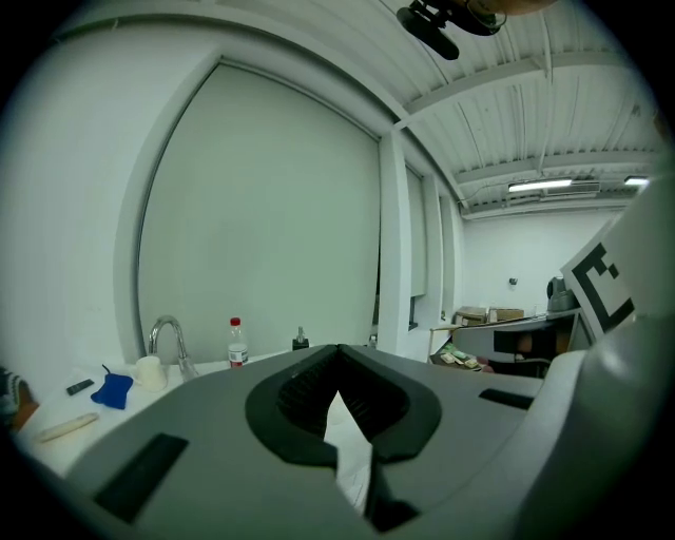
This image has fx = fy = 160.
shallower of pixel x=239, y=350 and pixel x=350, y=331: Pixel x=239, y=350.
distance between pixel x=354, y=290 and pixel x=432, y=325: 163 cm.
pixel x=354, y=290 depth (from camera): 131 cm.
sensor-to-pixel x=432, y=325 distance: 209 cm.
viewer distance to pixel x=220, y=249: 66 cm.
nearest pick (pixel x=387, y=300, pixel x=436, y=269): Pixel x=387, y=300.
